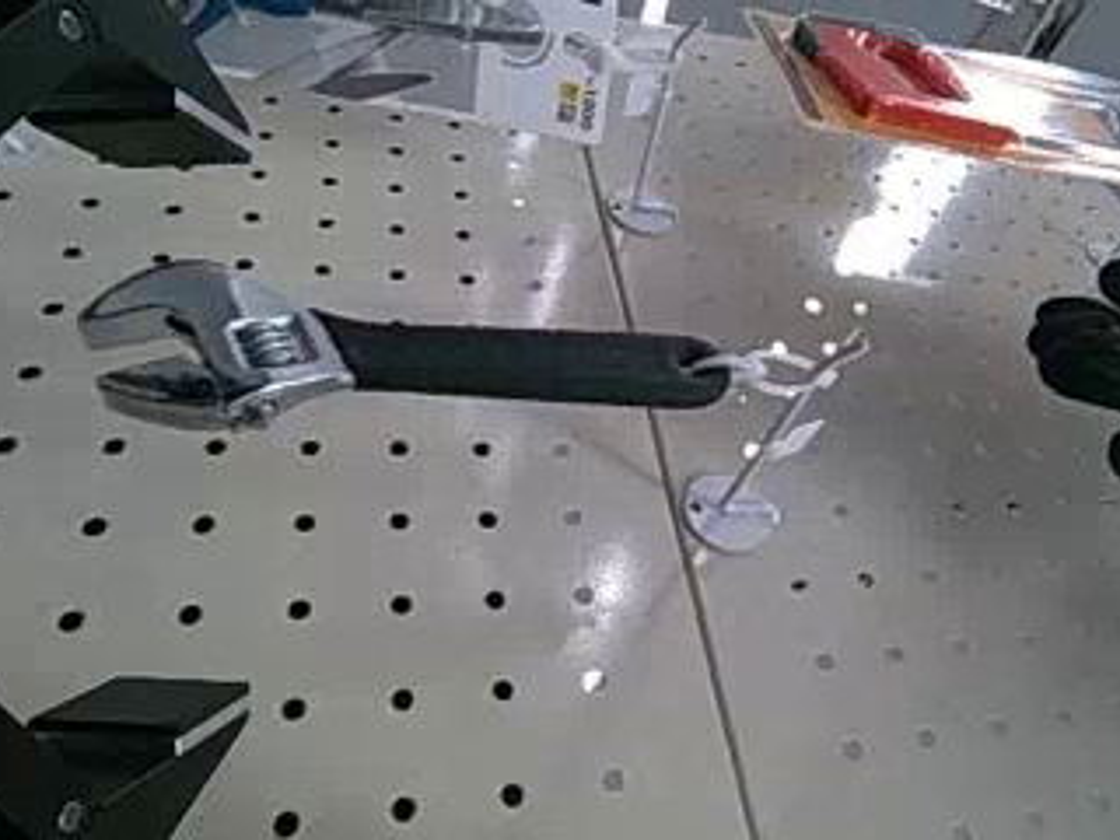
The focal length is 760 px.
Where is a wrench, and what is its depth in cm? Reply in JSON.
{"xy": [285, 355], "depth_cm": 16.6}
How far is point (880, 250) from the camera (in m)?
0.423
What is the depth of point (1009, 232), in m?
0.477
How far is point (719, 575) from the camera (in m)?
0.268
